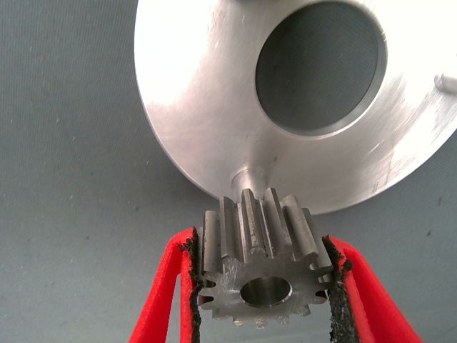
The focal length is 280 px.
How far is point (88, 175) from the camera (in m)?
0.126
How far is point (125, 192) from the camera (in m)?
0.132
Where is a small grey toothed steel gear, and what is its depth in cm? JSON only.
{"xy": [265, 267], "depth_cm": 7.5}
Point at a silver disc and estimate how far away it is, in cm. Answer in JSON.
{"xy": [198, 48], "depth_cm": 9.3}
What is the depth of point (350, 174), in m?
0.123
